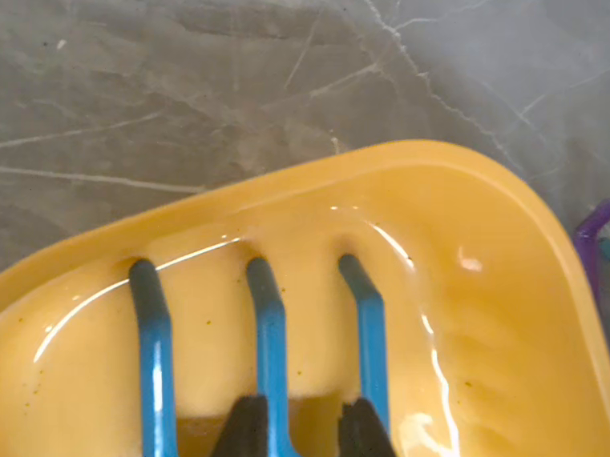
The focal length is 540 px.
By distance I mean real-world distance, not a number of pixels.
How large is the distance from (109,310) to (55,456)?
40 mm

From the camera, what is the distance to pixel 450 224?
166 mm

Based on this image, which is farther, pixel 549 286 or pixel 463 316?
pixel 463 316

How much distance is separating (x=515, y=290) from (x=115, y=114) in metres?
0.13

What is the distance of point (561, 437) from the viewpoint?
0.17m

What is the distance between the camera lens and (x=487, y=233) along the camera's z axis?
157 mm

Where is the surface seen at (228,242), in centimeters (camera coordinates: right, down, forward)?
(-2.5, 0.3, 17.8)

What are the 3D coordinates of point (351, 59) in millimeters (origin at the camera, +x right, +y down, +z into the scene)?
(17, -59, 193)

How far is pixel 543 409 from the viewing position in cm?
17.1

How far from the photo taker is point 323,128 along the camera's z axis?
0.19 metres

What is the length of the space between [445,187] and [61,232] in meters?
0.12

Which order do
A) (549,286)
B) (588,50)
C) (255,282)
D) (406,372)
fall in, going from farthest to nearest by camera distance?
(588,50), (406,372), (255,282), (549,286)

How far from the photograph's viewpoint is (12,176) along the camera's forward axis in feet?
0.53

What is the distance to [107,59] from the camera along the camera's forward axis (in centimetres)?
16.7

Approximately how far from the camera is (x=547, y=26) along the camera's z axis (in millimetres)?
219

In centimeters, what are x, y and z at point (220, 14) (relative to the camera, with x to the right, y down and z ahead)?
(-3.0, -7.0, 17.7)

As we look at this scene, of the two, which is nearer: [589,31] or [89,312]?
[89,312]

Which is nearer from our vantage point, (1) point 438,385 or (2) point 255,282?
(2) point 255,282

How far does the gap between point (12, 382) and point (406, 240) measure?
126 millimetres

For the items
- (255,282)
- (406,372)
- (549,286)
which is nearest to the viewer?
(549,286)

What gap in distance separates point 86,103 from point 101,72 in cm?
1.1

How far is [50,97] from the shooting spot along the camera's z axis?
0.16m

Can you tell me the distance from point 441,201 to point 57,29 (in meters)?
0.13
